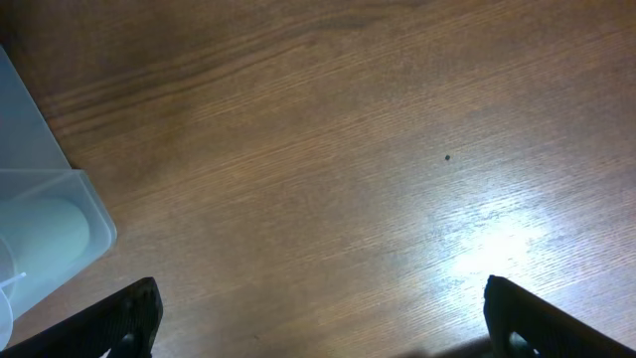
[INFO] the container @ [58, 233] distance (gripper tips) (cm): 27.2
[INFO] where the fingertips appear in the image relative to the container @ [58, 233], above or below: below
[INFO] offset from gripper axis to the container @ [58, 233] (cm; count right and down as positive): (-21.3, 8.0)
